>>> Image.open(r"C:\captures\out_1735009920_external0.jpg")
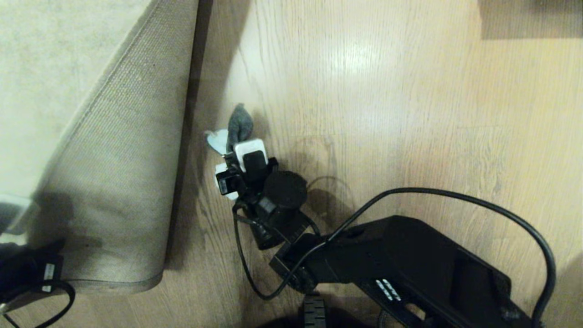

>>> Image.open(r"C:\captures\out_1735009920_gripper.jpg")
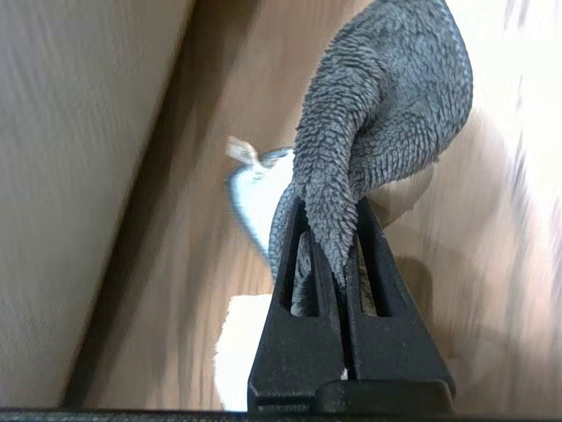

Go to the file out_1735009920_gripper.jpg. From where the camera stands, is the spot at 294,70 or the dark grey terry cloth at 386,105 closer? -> The dark grey terry cloth at 386,105.
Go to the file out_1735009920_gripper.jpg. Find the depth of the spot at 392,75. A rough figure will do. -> Around 128 mm.
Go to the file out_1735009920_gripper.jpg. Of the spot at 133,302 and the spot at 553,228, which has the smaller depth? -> The spot at 553,228.
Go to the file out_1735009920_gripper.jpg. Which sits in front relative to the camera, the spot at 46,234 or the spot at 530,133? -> The spot at 530,133.
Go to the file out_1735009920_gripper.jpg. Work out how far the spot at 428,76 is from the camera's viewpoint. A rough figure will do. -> Around 127 mm.
